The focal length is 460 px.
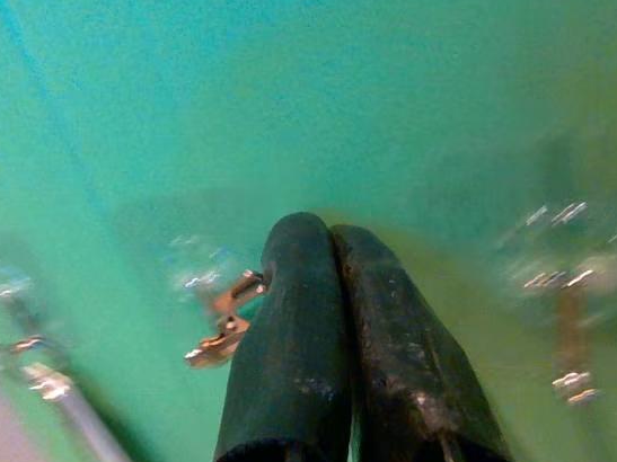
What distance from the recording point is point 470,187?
8.9cm

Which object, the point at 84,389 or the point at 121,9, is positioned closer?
the point at 121,9

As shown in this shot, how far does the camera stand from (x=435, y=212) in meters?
0.095

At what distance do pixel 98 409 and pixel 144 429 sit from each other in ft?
0.081

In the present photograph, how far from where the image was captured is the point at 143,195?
125 millimetres

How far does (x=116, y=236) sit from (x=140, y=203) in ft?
0.064

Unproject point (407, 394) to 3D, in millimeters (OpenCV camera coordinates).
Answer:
(12, 20, 58)

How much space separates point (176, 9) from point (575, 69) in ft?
0.248

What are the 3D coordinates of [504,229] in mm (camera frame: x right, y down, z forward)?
(39, 0, 91)

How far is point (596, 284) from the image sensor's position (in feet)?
0.296

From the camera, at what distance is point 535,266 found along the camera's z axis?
0.307ft

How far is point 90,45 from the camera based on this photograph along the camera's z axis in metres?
0.108

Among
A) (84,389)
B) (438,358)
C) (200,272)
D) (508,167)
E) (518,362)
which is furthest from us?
(84,389)

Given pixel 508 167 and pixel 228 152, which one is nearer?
pixel 508 167

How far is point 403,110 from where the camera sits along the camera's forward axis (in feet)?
0.284

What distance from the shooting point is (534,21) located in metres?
0.070
